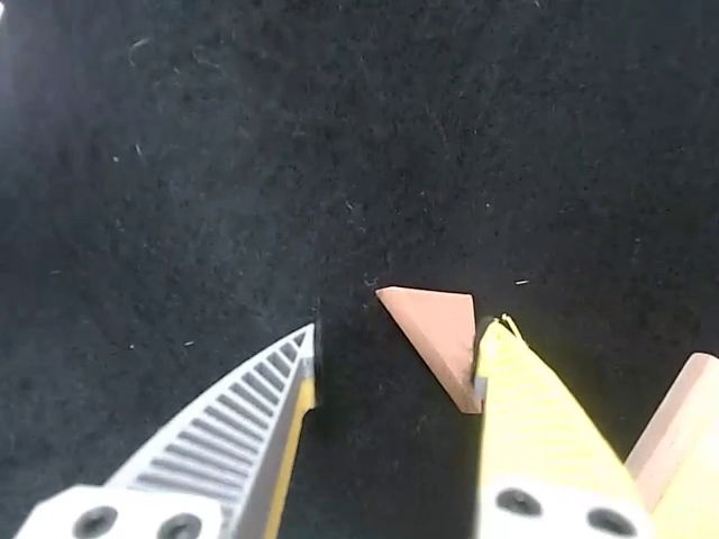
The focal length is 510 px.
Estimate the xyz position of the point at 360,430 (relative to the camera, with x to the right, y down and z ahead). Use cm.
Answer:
(0.1, 5.3, 16.8)

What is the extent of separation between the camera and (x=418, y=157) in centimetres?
17.4

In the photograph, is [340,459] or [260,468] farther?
[340,459]

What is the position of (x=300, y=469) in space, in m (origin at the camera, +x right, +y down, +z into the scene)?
(-0.019, 0.065, 0.167)

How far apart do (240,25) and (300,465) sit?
151 mm

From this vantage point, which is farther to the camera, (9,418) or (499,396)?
(9,418)

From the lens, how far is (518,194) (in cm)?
17.3

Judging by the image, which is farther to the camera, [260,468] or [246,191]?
[246,191]

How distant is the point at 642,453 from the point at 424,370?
0.07 m

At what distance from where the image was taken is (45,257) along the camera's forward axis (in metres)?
0.17

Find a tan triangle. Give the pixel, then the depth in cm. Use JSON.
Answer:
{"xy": [433, 331], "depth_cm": 16.5}

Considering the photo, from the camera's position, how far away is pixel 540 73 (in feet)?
0.58

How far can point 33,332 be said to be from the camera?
17.1 cm

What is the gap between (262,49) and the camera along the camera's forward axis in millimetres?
177

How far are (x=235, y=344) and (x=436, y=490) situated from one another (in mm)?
82

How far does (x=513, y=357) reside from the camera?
120 millimetres

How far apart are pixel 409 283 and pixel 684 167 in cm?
10.2

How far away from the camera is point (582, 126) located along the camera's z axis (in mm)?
175
